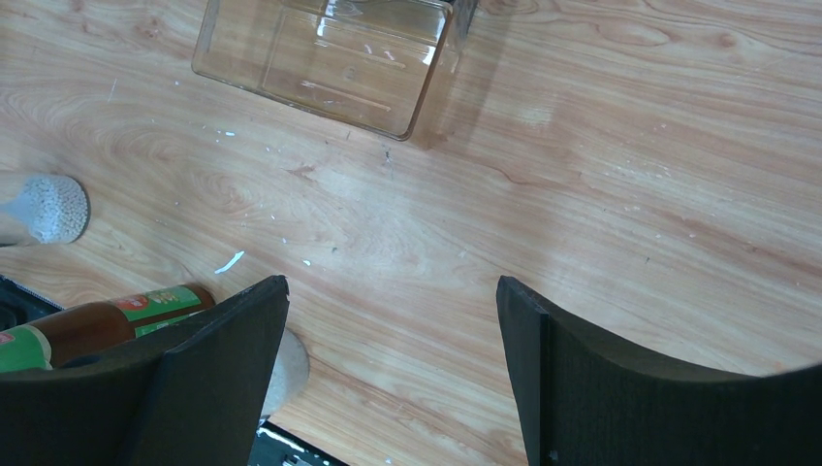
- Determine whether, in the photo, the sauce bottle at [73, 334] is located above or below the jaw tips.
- Below.
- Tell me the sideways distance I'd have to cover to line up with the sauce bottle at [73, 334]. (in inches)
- Left: 7.5 inches.
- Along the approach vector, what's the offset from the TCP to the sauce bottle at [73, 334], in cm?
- ~2.8 centimeters.
